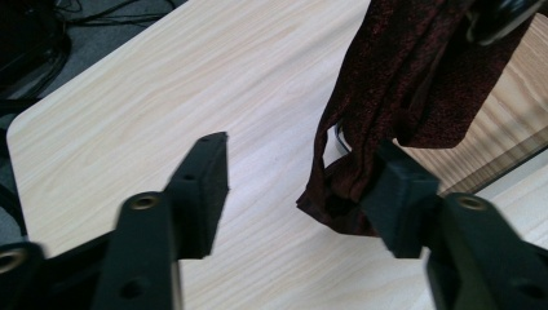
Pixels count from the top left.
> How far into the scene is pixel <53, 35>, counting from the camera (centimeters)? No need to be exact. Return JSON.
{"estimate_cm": 123}
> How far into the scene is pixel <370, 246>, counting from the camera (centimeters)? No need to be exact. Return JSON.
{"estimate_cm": 22}
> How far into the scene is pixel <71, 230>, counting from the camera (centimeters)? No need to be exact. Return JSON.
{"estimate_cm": 27}
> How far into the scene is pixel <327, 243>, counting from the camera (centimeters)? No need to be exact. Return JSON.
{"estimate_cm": 22}
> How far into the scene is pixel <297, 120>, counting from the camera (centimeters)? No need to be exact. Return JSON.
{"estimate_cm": 26}
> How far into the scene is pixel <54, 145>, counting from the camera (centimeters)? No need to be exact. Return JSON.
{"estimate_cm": 31}
